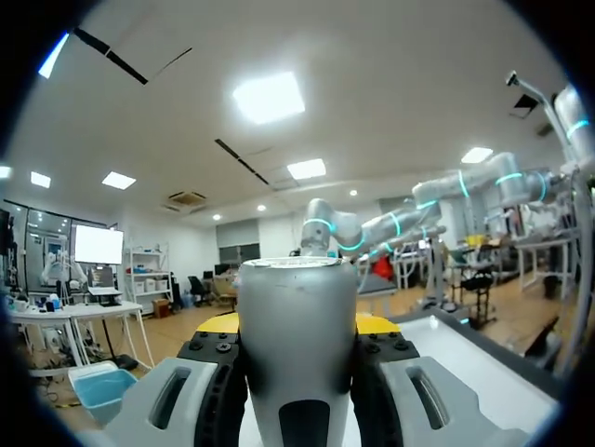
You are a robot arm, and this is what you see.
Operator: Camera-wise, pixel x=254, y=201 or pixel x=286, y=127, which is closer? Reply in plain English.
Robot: Going with pixel x=286, y=127.
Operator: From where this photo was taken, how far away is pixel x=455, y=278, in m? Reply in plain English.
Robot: Depth: 2.11 m.
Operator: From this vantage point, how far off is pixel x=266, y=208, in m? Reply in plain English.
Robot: About 4.98 m from the camera.
